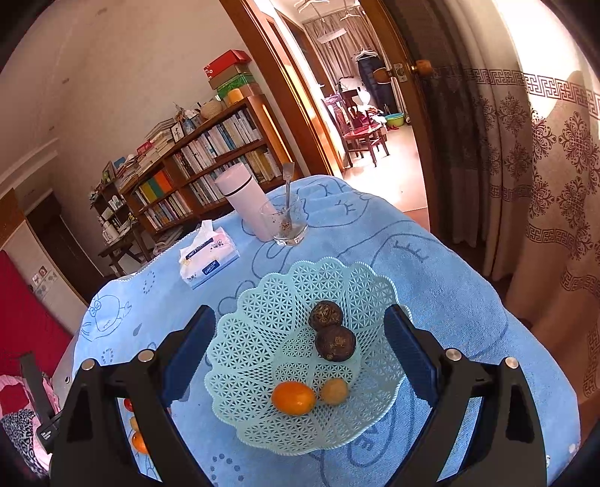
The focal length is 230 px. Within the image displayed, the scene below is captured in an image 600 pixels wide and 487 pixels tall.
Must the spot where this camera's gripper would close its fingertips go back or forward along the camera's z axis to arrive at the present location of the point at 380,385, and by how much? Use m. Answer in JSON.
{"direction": "forward", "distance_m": 0.035}

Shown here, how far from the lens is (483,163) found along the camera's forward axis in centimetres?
67.8

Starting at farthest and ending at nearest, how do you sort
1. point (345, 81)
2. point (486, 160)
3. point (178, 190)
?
1. point (345, 81)
2. point (178, 190)
3. point (486, 160)

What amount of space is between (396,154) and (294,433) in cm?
302.4

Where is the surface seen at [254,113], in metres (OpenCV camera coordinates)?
(-0.231, -0.706, 1.073)

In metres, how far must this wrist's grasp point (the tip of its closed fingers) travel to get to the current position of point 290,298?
0.16

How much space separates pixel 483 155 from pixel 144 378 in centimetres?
109.4

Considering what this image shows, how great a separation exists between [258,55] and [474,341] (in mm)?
1559

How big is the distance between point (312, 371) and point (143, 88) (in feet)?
6.90

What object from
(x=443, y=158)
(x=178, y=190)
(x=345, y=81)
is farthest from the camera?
(x=345, y=81)

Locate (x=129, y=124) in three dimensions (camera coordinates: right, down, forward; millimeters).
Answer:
(-1491, -1076, 1439)

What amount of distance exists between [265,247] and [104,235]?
2.81 metres

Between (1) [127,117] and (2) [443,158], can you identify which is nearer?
(2) [443,158]

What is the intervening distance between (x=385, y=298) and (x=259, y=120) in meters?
1.18

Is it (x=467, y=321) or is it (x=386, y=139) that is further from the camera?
(x=386, y=139)

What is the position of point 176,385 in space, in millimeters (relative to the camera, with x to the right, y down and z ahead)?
(-46, 53, 66)

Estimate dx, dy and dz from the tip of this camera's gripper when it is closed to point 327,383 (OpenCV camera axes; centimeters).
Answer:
(2.8, 9.4, 6.1)

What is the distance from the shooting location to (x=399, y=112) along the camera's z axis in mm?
3606

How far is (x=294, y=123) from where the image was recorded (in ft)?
4.22

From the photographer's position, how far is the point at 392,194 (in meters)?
1.92

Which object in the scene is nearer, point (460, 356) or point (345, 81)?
point (460, 356)

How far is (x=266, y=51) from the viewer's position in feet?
3.28

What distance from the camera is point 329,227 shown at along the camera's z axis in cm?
40.7

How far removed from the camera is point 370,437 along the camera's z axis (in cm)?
14.4

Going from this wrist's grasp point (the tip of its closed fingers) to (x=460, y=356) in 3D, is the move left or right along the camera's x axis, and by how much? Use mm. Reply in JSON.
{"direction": "right", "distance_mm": 60}

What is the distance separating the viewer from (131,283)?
1.847 ft

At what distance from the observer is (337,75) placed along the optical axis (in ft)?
12.71
